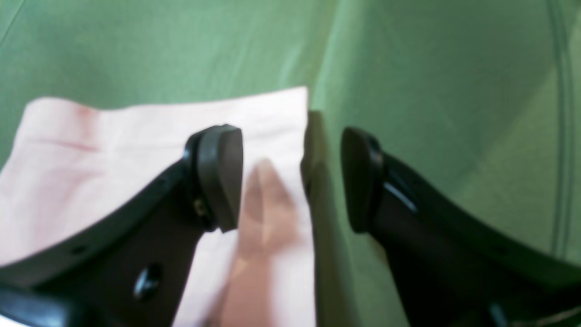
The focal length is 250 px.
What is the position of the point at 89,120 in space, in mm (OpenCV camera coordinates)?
(-119, -26, 146)

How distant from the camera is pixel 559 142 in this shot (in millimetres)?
128

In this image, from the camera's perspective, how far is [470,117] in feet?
0.437

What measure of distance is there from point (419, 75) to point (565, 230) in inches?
4.10

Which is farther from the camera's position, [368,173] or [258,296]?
[258,296]

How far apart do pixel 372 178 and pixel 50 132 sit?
179mm

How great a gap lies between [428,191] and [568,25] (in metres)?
0.168

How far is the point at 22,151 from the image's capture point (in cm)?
14.1

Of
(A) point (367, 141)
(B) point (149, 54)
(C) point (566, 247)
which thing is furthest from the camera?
(B) point (149, 54)

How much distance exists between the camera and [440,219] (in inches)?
2.44

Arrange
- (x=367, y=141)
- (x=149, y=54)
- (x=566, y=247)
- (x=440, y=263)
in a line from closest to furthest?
1. (x=440, y=263)
2. (x=367, y=141)
3. (x=566, y=247)
4. (x=149, y=54)

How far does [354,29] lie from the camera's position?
14.9 centimetres

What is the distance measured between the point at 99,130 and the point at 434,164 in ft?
0.618

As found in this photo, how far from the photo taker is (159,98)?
0.480 ft

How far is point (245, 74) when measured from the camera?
0.482 ft

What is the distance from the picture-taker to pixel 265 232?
126 millimetres

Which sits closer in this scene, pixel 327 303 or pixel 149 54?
pixel 327 303

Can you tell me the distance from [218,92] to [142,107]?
4.6cm

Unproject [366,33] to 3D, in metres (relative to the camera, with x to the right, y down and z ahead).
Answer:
(0.045, -0.078, 0.148)

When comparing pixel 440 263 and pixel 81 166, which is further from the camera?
pixel 81 166

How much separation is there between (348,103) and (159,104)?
0.360 ft

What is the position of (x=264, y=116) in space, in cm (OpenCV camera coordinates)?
(-1.5, -2.6, 13.9)

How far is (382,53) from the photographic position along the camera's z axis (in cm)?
14.5
